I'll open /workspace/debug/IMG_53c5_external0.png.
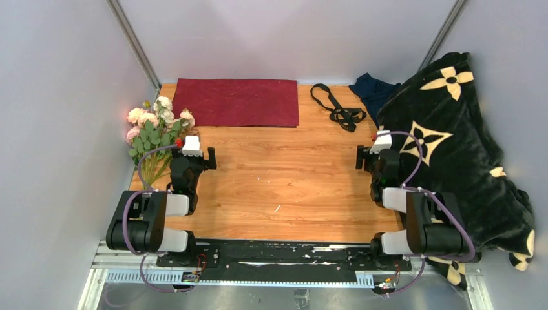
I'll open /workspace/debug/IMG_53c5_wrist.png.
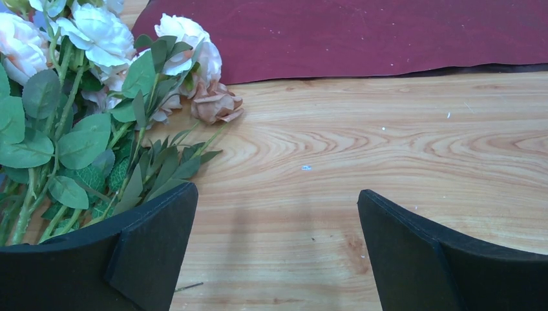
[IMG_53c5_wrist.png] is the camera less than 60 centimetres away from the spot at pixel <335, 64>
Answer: yes
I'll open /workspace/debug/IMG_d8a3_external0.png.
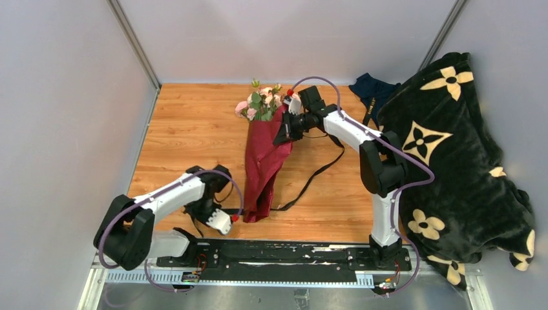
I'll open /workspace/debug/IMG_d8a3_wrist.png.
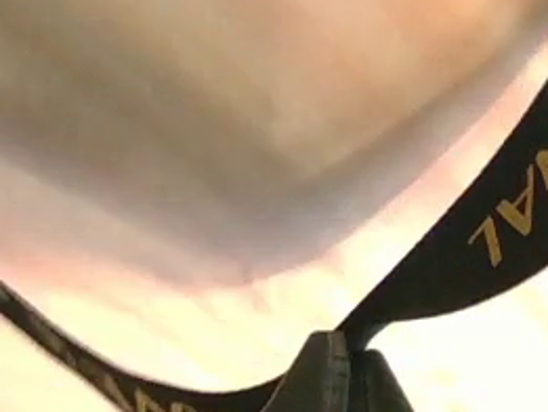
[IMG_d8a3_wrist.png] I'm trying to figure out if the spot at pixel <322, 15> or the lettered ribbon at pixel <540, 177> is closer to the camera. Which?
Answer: spot at pixel <322, 15>
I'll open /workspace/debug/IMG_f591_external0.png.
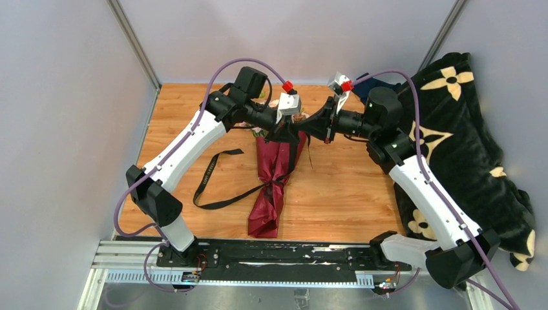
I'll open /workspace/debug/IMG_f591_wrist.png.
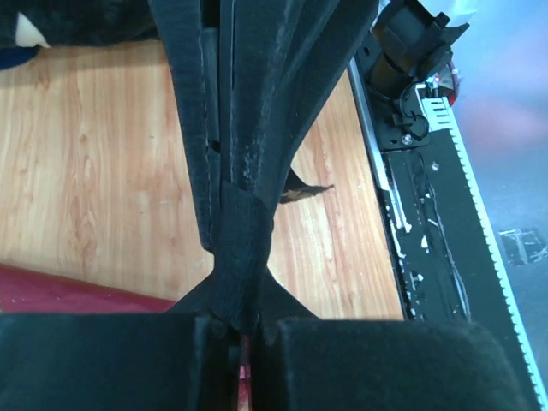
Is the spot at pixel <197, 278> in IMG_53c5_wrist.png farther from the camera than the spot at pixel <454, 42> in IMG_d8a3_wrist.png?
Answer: yes
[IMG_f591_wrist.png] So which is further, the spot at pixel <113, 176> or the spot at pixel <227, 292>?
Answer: spot at pixel <113, 176>
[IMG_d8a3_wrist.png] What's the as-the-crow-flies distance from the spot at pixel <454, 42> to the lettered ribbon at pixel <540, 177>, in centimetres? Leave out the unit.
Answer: 2.7
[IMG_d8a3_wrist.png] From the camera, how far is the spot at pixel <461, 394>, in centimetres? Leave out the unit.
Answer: 25.2
